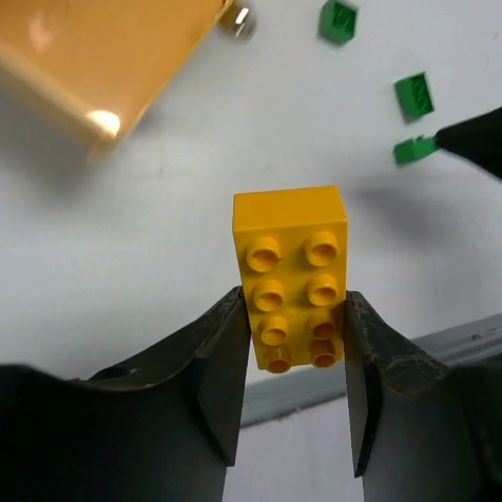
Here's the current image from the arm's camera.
closer to camera: the yellow lego at (x=291, y=232) or the square green brick at (x=338, y=14)?
Answer:
It looks like the yellow lego is nearer.
Does the width of the yellow lego at (x=291, y=232) exceed 0.07 meters? True or false?
Answer:
false
I'm wondering how far the square green brick at (x=338, y=14) is from the yellow lego at (x=291, y=232).
Answer:
I'd say 0.379 meters.
